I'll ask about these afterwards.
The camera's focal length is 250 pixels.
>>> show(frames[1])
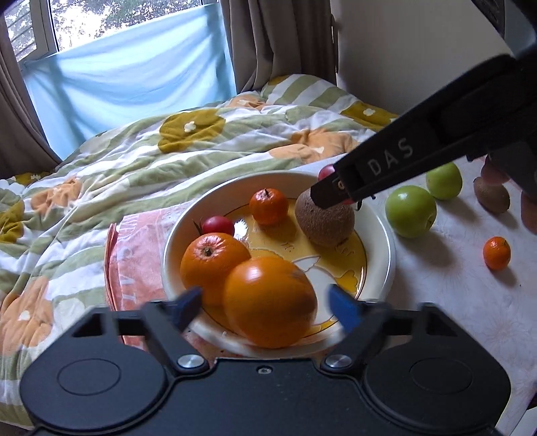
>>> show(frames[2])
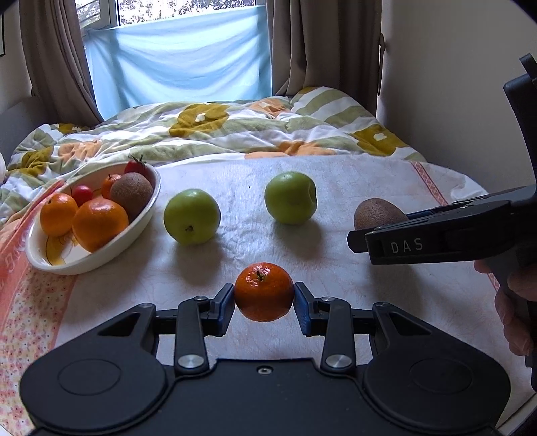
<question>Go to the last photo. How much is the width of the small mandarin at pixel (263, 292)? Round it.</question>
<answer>About 3cm.</answer>
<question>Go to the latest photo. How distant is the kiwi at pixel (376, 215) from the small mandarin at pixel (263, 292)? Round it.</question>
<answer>About 13cm.</answer>
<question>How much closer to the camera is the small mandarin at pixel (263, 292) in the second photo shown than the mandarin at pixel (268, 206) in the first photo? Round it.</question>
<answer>11cm.</answer>
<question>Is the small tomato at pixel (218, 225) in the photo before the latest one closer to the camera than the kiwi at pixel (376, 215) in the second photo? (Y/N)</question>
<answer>N.</answer>
